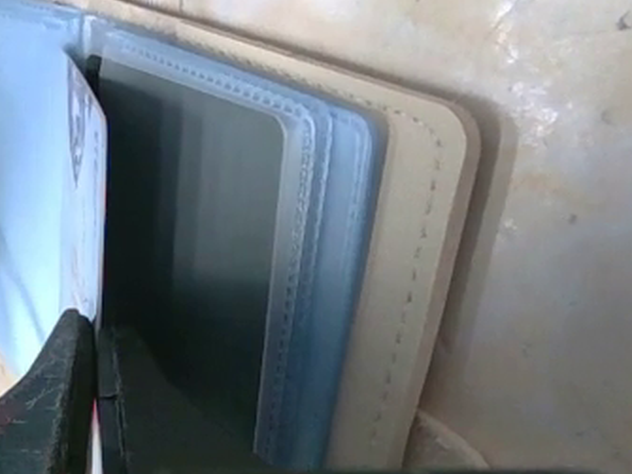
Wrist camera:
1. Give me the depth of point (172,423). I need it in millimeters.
91 millimeters
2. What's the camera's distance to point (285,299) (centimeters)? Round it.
12 centimeters
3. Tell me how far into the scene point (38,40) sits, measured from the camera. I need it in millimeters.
159 millimeters
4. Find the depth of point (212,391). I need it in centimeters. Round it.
14 centimeters
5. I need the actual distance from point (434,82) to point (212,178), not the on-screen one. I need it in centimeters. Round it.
4 centimeters
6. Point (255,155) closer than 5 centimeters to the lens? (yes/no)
no
